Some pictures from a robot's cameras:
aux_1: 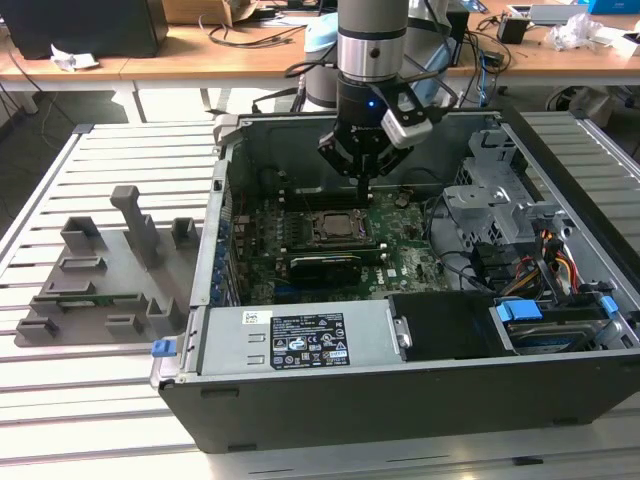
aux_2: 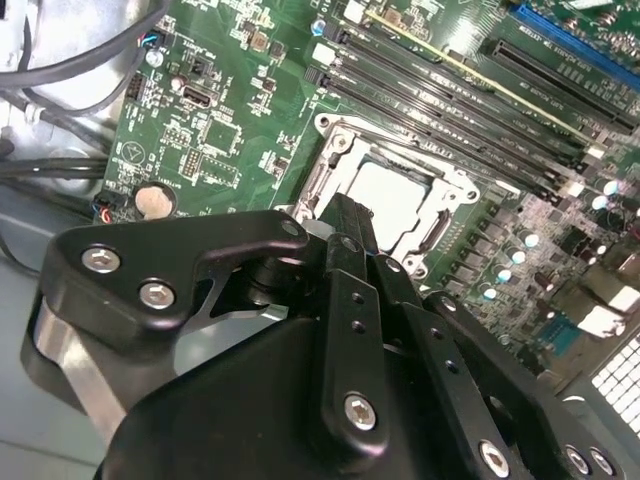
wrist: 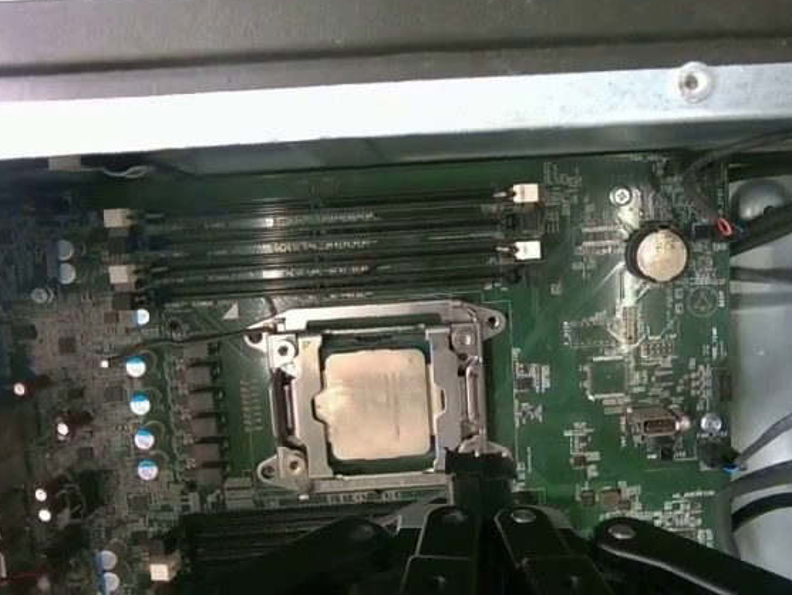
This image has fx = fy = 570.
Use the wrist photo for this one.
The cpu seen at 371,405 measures two inches across.
